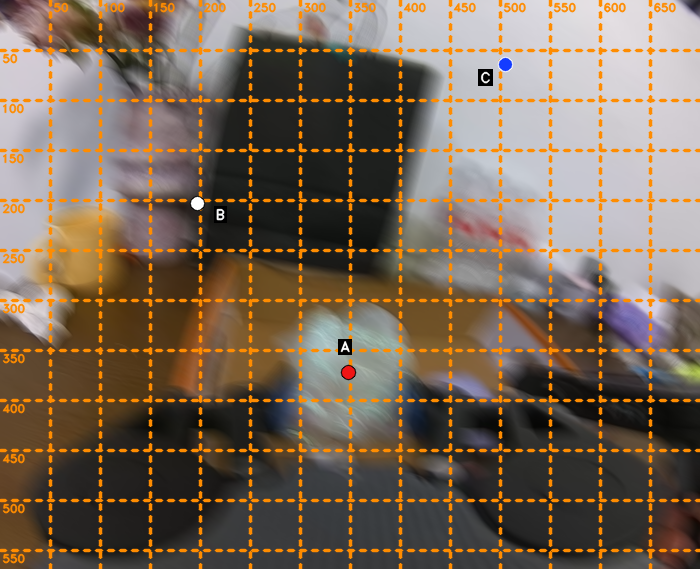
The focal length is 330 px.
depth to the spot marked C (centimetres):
42.2
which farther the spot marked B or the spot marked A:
spot marked B
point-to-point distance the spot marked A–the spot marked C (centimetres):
59.4
